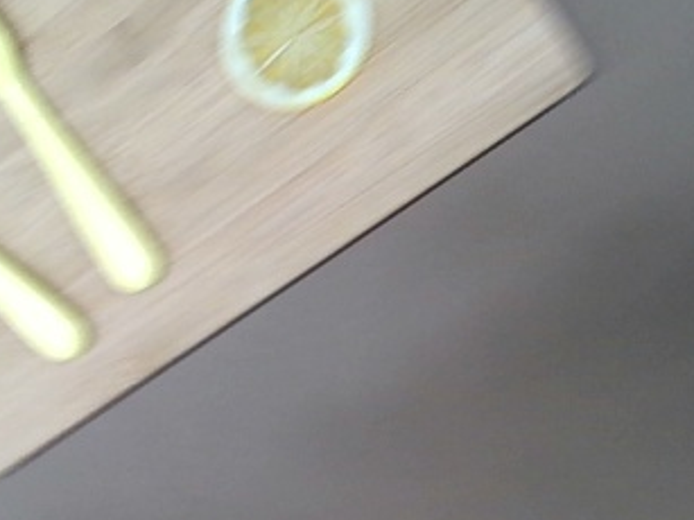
**From where this photo was taken, how far away is pixel (279, 206)?
[A] 12.7 cm [B] 7.4 cm [C] 37.2 cm [D] 21.7 cm**
[C] 37.2 cm

**Give me the range from the camera to pixel (299, 292).
[A] 80.2 cm [B] 38.7 cm**
[B] 38.7 cm

**How far does the camera sit from pixel (559, 184)?
[A] 37.8 cm [B] 26.4 cm [C] 18.4 cm**
[A] 37.8 cm

**Are the camera and pixel (93, 478) separated by more than 20 cm?
[A] Yes [B] No**
[A] Yes

